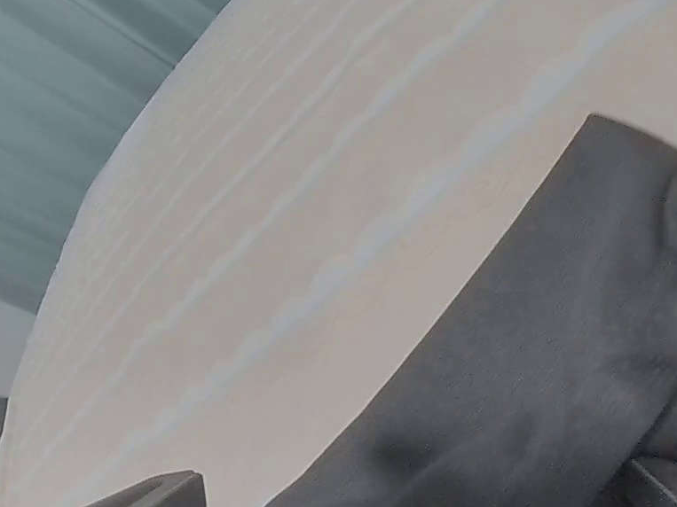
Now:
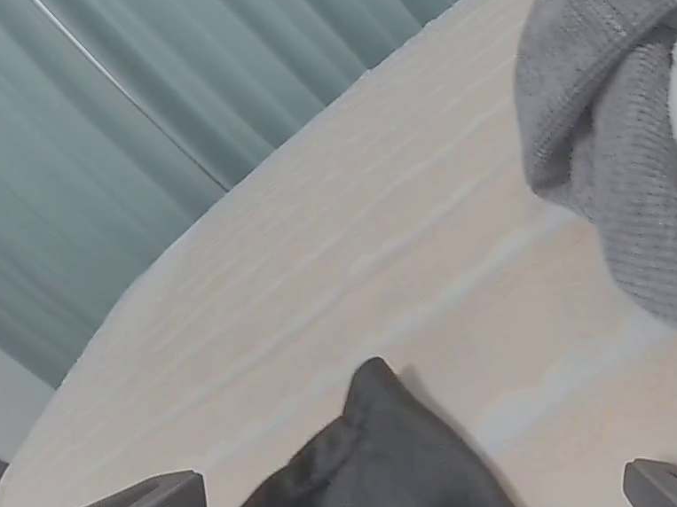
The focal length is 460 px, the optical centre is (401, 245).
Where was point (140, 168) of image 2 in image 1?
[81, 63]
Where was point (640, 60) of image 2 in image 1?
out of view
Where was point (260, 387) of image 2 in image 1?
[283, 163]
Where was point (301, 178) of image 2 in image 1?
[265, 14]
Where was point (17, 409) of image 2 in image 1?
[8, 344]
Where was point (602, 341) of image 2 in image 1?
[624, 5]
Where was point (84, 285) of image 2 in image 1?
[45, 200]
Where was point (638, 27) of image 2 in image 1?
out of view
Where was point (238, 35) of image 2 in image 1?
out of view
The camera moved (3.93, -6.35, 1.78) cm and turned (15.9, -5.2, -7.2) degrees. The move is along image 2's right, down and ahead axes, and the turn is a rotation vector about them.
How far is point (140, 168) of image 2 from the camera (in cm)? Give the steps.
In image 1: (81, 63)
Lens distortion: too large to triangulate
Depth by eye ≈ 138.0 cm
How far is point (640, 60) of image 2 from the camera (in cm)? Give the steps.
In image 1: out of view, so can't triangulate
Depth by eye ≈ 13.9 cm
